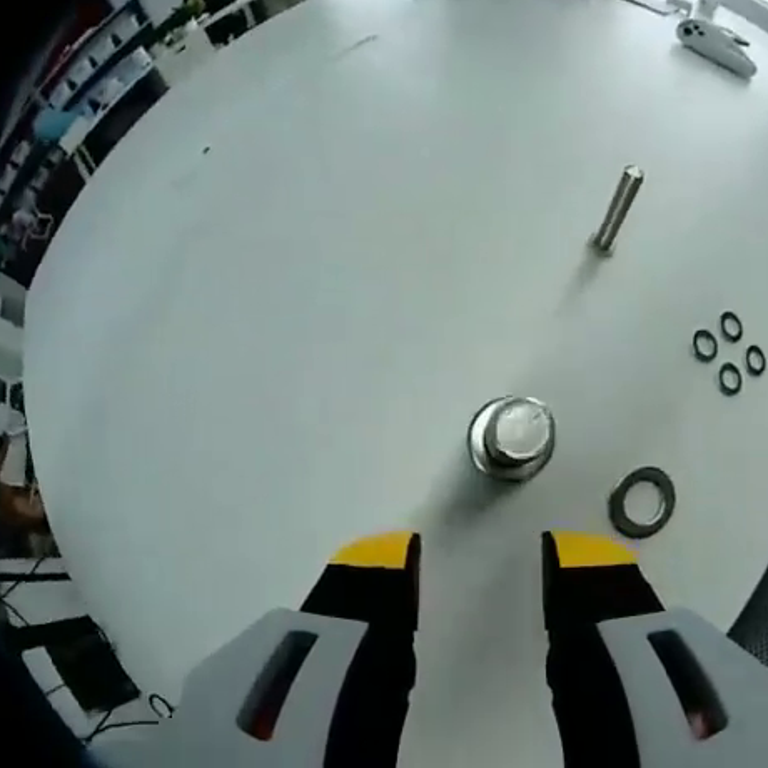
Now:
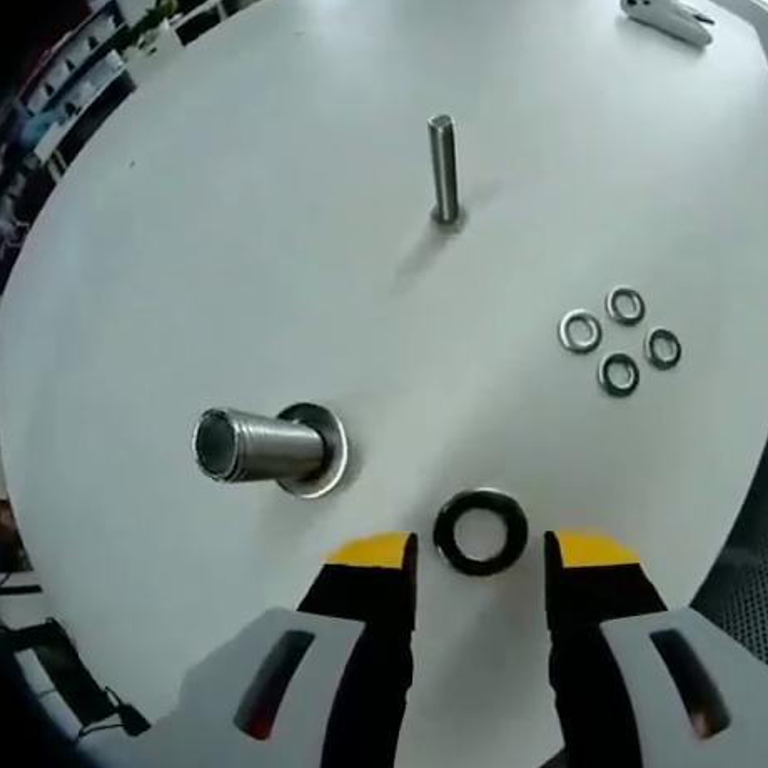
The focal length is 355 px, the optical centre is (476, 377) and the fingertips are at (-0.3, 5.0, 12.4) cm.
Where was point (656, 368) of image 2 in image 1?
[751, 374]
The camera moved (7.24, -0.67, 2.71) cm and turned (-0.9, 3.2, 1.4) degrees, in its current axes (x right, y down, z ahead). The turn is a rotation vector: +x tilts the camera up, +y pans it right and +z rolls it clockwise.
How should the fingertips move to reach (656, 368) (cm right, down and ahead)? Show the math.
In image 1: (751, 374)
Lens distortion: too large to triangulate
Depth by eye ≈ 14.5 cm
Right of the camera ≈ 8.1 cm
Down from the camera ≈ -0.4 cm
From the fingertips = (right, down, depth) - fingertips = (8.1, -0.4, 14.5) - (-0.3, 5.0, 12.4) = (8.4, -5.4, 2.1) cm
Between the fingers? no
